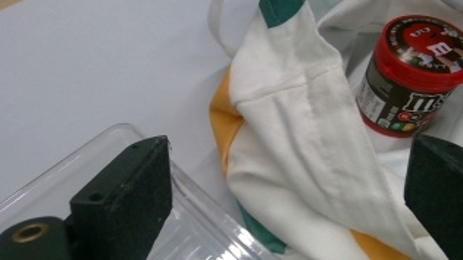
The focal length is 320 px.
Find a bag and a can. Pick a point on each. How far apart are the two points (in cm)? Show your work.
Bag: pixel (315, 169), depth ~ 17.8 cm
Can: pixel (424, 58), depth ~ 21.0 cm
Offset across the image ~ 10.5 cm
Depth offset = 21.0 - 17.8 = 3.2 cm
Total distance = sqrt(offset across the image**2 + depth offset**2) = sqrt(10.5**2 + 3.2**2) = 11.0 cm
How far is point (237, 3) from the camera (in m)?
0.366
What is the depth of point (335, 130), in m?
0.175
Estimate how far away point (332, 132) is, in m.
0.176
